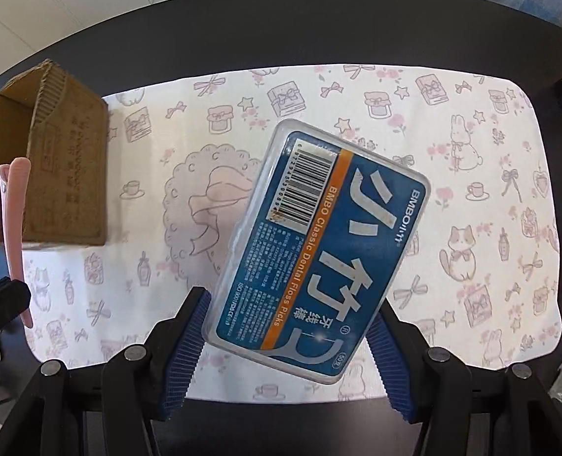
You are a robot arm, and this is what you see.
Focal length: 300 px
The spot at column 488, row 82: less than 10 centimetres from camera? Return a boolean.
False
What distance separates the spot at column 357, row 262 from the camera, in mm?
Around 95 millimetres
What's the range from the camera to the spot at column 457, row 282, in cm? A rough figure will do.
Around 30 centimetres
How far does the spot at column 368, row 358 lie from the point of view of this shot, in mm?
Around 299 millimetres
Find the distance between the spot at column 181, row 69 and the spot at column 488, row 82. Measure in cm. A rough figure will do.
Around 42 centimetres
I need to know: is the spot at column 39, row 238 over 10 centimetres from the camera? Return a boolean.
True
